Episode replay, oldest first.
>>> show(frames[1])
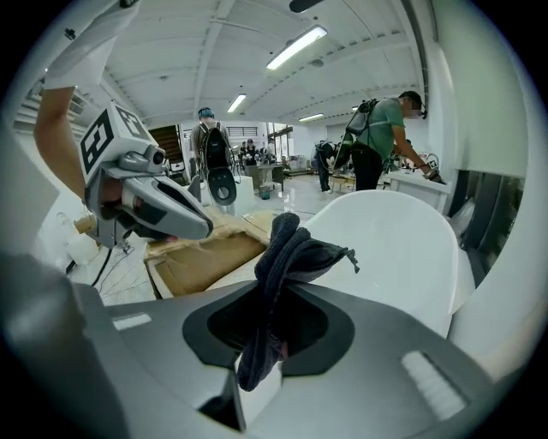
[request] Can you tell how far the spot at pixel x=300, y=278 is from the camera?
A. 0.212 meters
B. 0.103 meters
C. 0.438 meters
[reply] B. 0.103 meters
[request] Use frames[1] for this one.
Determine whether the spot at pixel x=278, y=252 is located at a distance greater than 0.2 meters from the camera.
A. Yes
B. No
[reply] B. No
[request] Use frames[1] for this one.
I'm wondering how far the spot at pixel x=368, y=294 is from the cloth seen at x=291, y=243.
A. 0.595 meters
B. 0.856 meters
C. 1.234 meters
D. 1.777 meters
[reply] B. 0.856 meters
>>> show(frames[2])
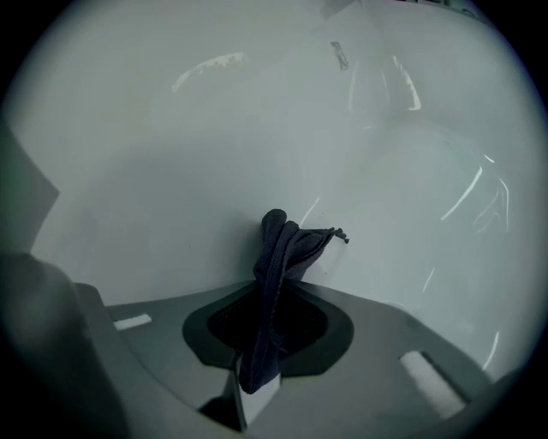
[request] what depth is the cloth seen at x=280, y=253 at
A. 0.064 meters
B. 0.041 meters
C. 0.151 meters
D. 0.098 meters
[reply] D. 0.098 meters
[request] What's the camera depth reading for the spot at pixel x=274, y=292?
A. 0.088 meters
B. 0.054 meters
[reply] A. 0.088 meters
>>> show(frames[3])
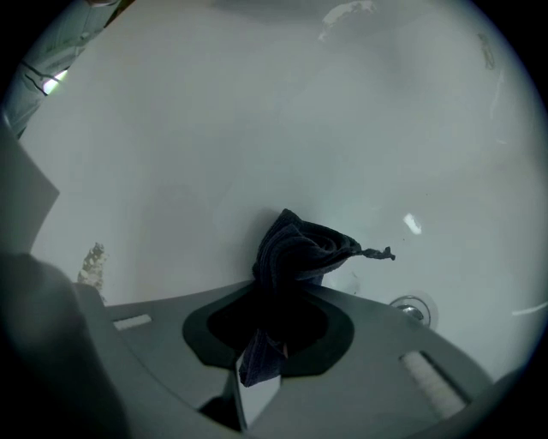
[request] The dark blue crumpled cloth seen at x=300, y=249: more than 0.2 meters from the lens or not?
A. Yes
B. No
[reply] B. No
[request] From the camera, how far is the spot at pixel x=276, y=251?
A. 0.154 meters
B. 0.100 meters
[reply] B. 0.100 meters
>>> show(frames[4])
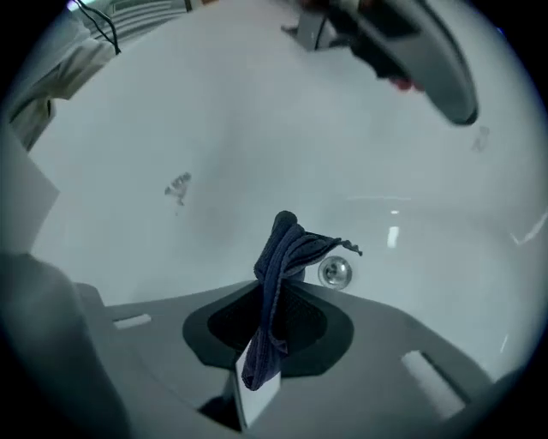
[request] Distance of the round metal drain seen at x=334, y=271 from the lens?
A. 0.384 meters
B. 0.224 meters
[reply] B. 0.224 meters
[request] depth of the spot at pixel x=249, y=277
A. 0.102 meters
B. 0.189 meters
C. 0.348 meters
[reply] B. 0.189 meters
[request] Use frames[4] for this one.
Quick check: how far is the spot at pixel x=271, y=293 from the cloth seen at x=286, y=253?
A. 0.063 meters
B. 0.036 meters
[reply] B. 0.036 meters
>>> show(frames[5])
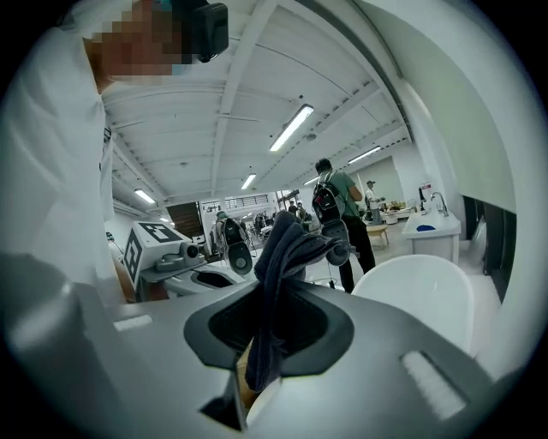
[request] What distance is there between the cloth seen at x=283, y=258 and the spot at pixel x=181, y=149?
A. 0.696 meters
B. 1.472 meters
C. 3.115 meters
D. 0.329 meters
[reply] C. 3.115 meters
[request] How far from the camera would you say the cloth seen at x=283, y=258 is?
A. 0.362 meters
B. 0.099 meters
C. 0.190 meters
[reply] B. 0.099 meters
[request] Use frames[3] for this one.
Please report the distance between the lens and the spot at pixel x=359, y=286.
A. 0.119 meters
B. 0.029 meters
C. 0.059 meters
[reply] A. 0.119 meters
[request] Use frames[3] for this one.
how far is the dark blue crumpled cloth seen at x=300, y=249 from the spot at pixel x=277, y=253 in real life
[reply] 0.018 meters
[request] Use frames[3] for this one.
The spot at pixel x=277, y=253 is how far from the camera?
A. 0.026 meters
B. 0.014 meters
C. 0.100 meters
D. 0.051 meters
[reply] C. 0.100 meters
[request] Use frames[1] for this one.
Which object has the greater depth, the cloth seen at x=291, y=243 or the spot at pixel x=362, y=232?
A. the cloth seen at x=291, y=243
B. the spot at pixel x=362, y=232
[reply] B. the spot at pixel x=362, y=232
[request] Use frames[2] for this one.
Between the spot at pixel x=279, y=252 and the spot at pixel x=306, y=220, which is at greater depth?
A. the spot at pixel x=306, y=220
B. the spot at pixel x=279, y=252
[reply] A. the spot at pixel x=306, y=220
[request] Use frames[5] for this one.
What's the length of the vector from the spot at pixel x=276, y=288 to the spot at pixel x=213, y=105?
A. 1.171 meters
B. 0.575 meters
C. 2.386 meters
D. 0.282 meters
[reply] C. 2.386 meters
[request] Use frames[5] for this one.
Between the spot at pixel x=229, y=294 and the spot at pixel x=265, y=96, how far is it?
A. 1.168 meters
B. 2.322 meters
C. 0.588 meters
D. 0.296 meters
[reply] B. 2.322 meters
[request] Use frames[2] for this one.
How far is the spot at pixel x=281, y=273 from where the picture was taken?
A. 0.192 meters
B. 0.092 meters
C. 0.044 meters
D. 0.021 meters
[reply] B. 0.092 meters
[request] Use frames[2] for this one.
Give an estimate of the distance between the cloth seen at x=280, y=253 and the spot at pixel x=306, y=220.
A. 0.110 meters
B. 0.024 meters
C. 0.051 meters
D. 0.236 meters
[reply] C. 0.051 meters
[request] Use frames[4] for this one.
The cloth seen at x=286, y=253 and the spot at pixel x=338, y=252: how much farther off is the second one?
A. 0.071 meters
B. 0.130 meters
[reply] B. 0.130 meters
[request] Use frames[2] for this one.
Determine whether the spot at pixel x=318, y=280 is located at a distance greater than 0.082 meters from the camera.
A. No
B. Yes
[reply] B. Yes
